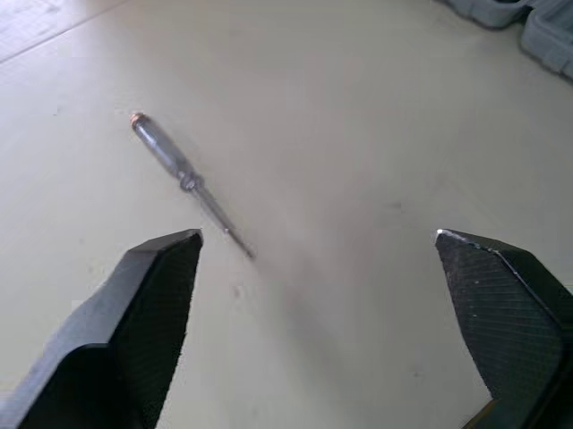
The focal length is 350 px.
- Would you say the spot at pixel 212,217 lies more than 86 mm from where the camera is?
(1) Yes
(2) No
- 1
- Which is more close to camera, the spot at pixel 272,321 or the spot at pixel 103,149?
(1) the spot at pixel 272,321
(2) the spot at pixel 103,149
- 1
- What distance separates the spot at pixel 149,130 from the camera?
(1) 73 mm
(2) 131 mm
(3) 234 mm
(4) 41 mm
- 3
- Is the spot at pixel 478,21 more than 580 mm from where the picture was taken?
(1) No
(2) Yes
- 1
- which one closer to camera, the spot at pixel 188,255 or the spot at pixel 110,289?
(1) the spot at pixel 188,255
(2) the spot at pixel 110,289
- 2
